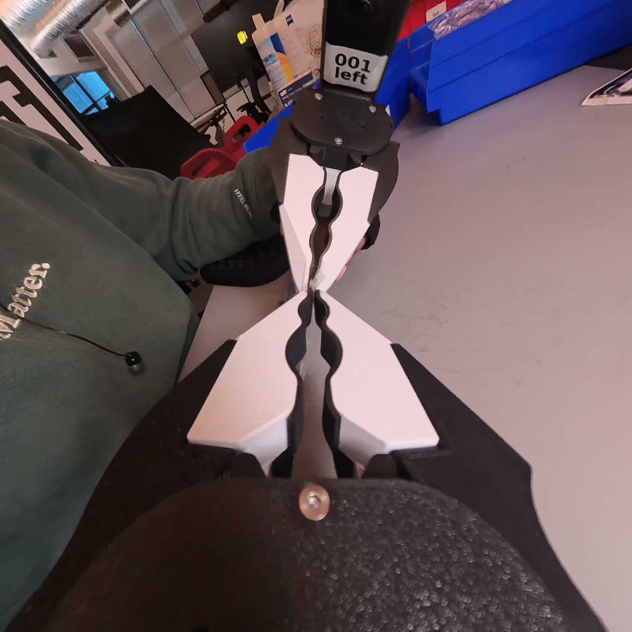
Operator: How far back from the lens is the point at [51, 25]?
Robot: 4104 millimeters
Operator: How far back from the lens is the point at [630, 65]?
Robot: 308 millimeters
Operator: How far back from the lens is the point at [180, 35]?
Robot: 4963 millimeters
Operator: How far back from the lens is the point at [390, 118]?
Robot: 193 millimeters
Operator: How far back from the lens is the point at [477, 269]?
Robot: 215 millimeters
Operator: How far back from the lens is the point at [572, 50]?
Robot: 338 millimeters
